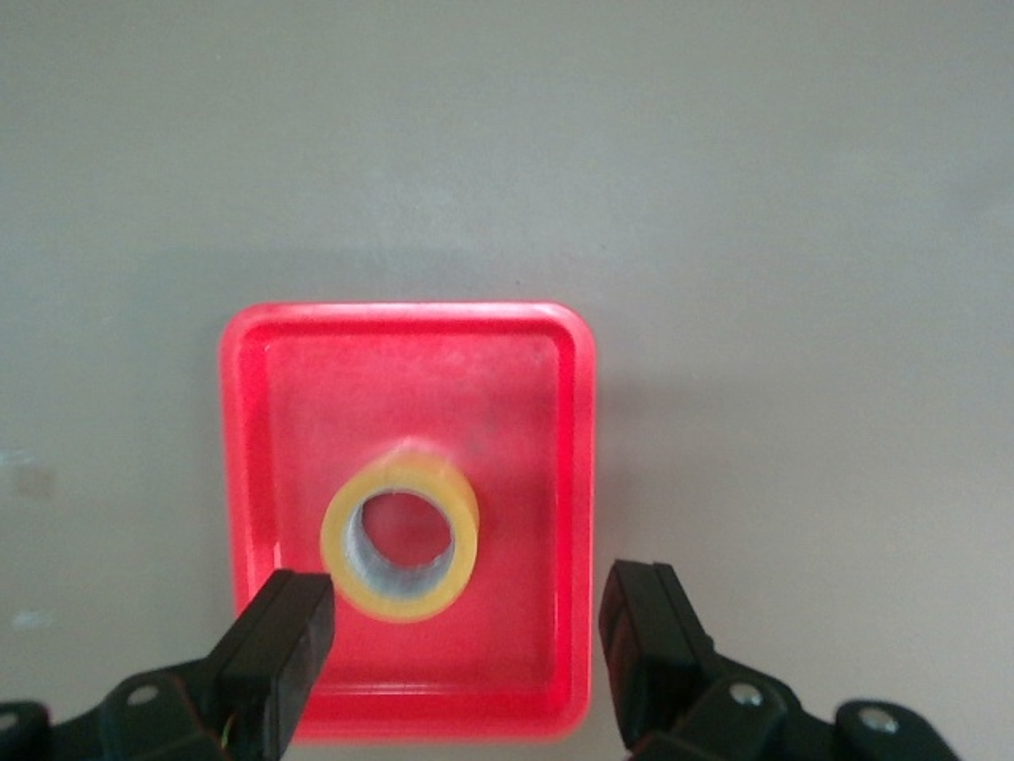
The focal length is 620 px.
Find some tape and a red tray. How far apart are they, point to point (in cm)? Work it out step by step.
Tape: at (385, 590), depth ≈ 44.0 cm
Red tray: at (328, 384), depth ≈ 46.0 cm
Difference in the image plane ≈ 15.5 cm
Depth difference = 46.0 − 44.0 = 2.0 cm
Distance = √(difference in the image plane² + depth difference²) = √(15.5² + 2.0²) = 15.6 cm
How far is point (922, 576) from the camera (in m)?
0.482
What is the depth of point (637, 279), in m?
0.452
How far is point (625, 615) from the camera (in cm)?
18.9
